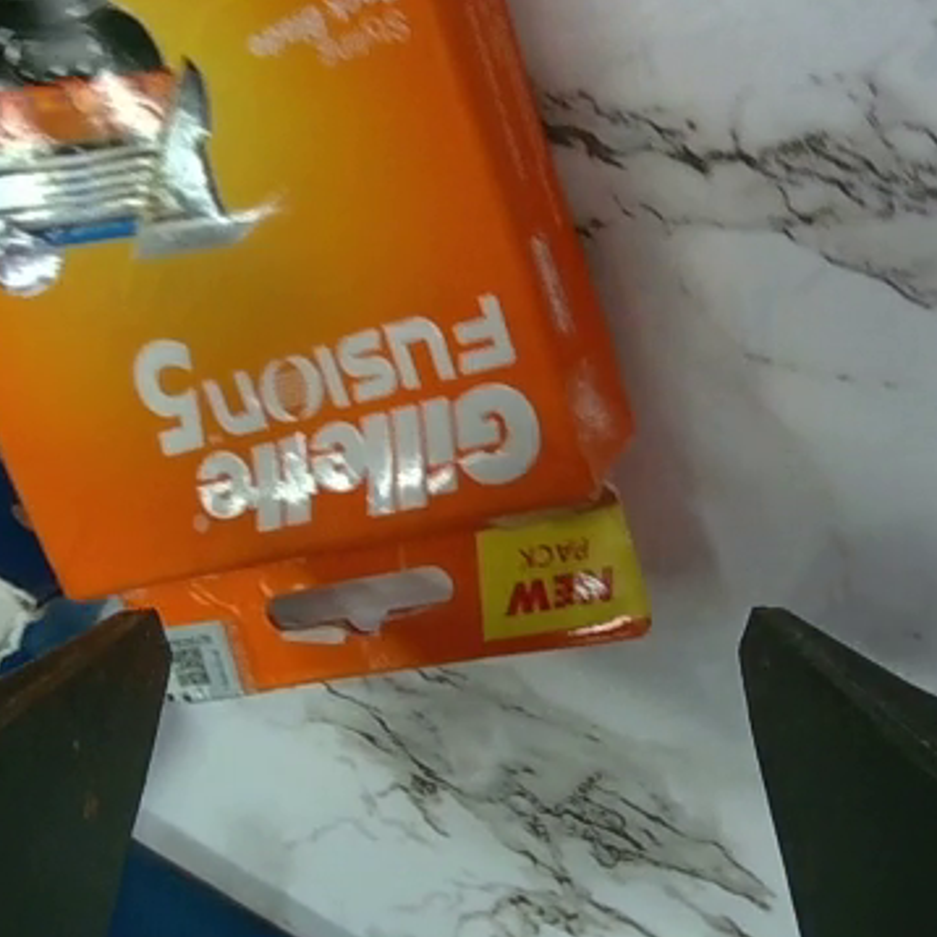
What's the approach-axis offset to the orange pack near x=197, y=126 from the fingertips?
4.7 centimeters
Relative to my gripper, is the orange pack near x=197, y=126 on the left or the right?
left
